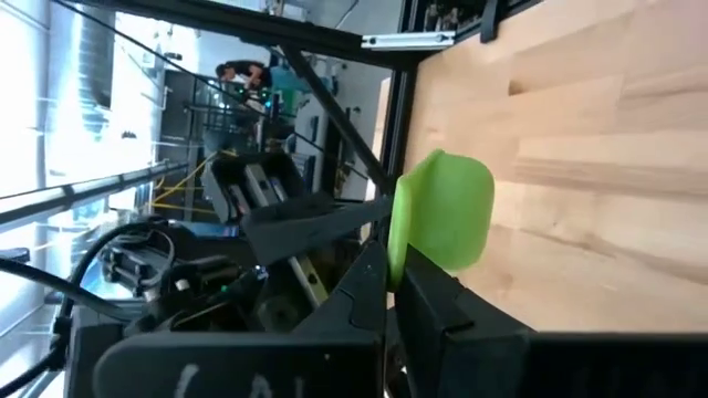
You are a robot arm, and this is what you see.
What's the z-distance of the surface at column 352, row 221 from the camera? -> 157mm.
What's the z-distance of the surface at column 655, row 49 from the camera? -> 251mm.
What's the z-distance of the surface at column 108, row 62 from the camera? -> 3937mm.
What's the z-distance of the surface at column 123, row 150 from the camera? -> 4245mm.
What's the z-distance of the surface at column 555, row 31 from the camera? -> 338mm.
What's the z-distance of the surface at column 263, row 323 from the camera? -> 186mm.
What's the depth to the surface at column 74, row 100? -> 3720mm.
